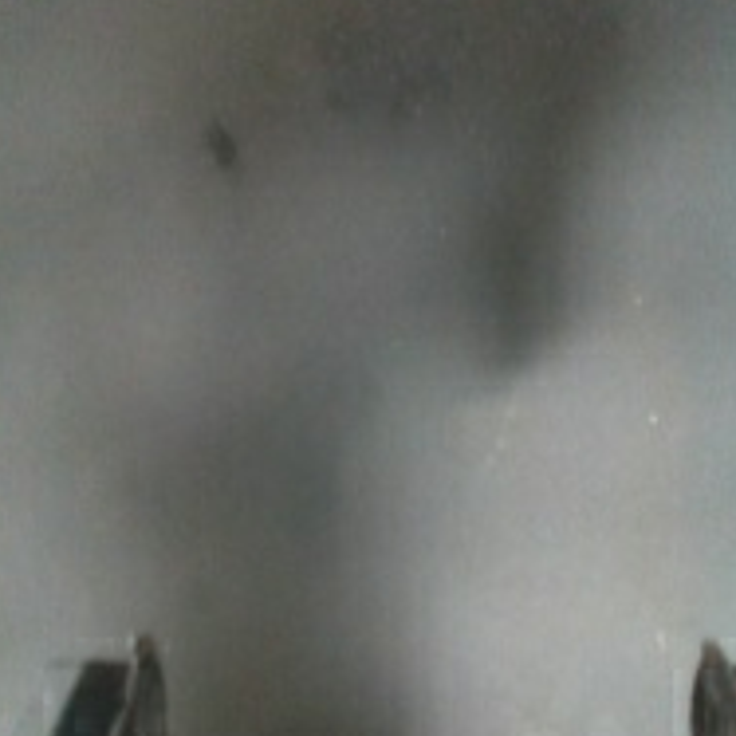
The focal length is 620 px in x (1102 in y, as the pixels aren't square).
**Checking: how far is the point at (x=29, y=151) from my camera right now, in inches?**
About 3.8 inches from the camera.

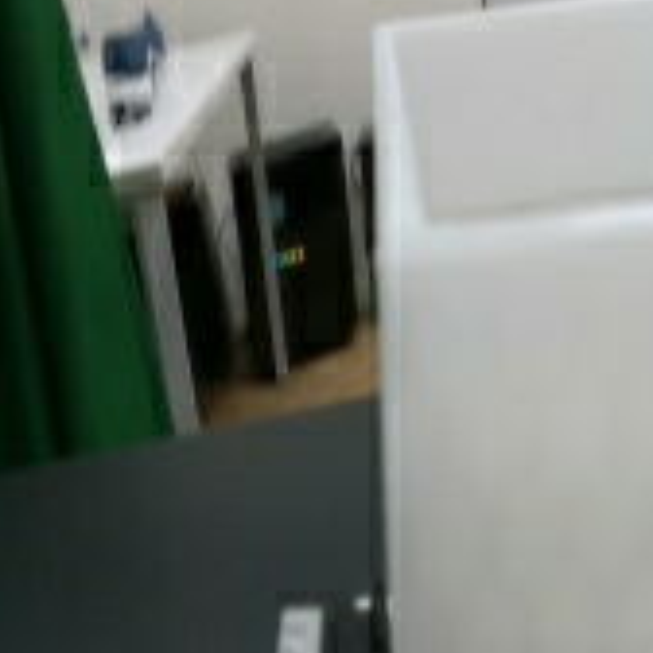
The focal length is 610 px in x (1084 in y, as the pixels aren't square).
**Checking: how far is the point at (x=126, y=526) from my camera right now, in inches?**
About 12.6 inches from the camera.

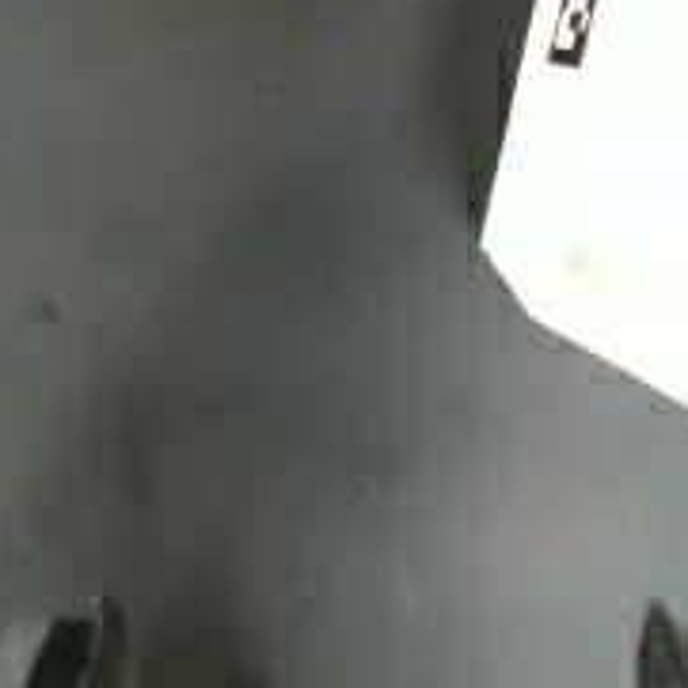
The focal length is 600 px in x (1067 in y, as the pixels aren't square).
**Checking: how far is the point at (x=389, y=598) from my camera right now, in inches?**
About 7.6 inches from the camera.

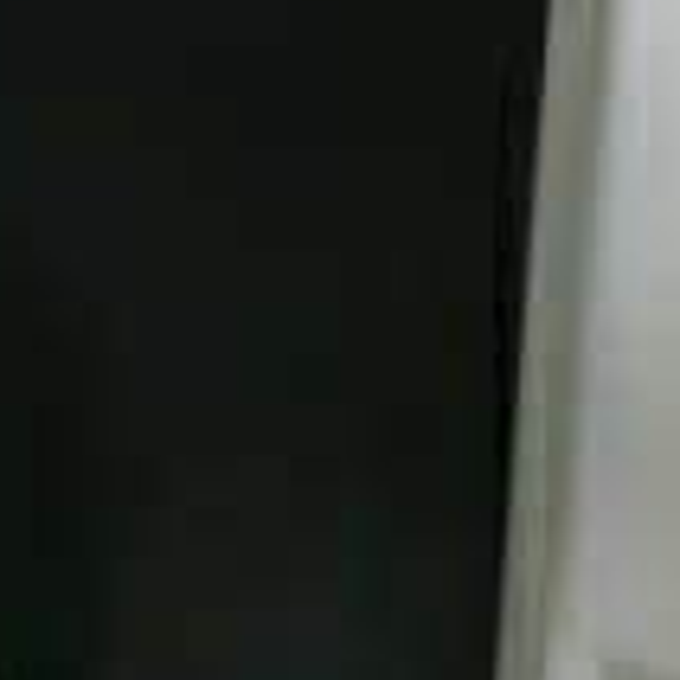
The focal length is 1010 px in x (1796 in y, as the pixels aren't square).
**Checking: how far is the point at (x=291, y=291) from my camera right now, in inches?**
About 6.8 inches from the camera.

